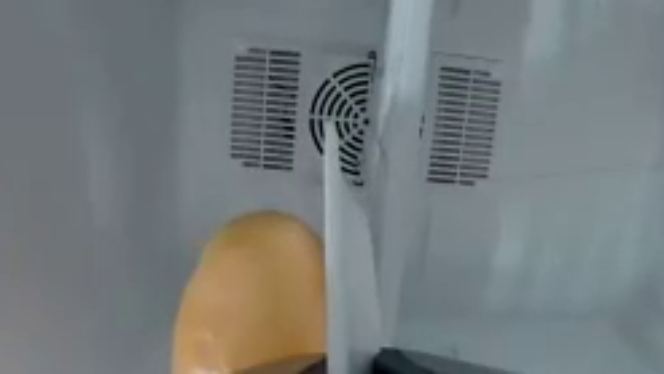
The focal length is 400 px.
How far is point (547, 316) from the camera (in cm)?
32.6
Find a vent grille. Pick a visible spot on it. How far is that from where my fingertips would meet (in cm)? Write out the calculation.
Where the fingertips would meet: pixel (345, 341), depth ≈ 10.7 cm
Vent grille: pixel (270, 73), depth ≈ 27.8 cm
Forward = object depth - fingertip depth = 27.8 - 10.7 = 17.1 cm
Right of the fingertips ≈ -6.4 cm
Down from the fingertips ≈ -10.7 cm
Total distance = √(forward² + right² + down²) = √(17.1² + (-6.4)² + (-10.7)²) = 21.2 cm
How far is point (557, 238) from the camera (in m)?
0.314
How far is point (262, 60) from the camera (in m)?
0.276
